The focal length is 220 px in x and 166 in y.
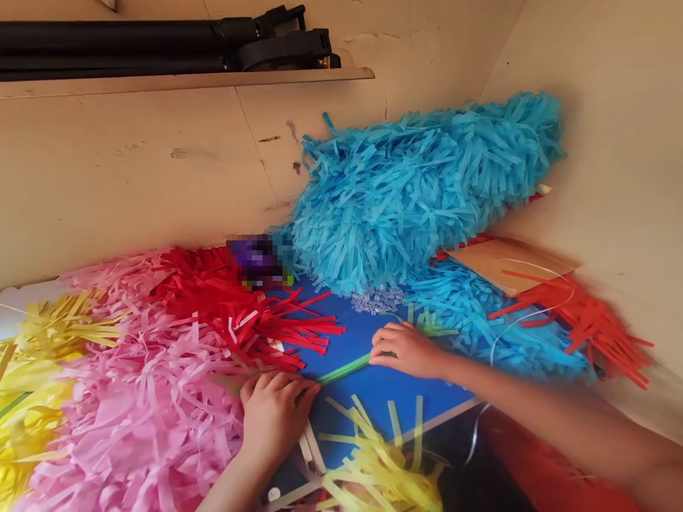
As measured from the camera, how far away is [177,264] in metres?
0.497

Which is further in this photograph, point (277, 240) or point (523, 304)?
point (277, 240)

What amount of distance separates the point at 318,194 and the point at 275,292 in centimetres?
29.8

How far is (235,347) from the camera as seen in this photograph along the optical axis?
36.7 centimetres

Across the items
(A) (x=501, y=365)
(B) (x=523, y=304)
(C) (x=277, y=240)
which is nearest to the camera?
(A) (x=501, y=365)

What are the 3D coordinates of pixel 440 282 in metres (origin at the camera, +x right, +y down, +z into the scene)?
(0.212, 0.076, 0.479)

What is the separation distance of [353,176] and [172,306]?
0.463 m

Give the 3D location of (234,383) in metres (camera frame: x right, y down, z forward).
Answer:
(-0.163, 0.259, 0.342)

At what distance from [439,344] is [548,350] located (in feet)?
0.586

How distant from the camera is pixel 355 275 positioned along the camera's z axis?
1.546 ft

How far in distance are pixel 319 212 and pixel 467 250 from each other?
1.166ft

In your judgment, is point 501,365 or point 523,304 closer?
point 501,365

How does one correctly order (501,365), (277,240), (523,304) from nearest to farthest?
(501,365) → (523,304) → (277,240)

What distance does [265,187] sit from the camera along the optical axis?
50.1cm

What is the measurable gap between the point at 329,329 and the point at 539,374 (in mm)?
354

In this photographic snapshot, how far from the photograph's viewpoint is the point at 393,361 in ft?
1.159

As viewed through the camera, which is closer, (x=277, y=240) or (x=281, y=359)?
(x=281, y=359)

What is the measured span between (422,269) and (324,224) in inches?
9.93

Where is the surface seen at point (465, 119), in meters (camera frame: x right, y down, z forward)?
(0.197, -0.290, 0.356)

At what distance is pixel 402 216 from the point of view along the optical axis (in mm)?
413

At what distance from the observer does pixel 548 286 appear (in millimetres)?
459

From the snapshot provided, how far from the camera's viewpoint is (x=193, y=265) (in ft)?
1.689

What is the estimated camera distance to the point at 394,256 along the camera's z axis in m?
0.467
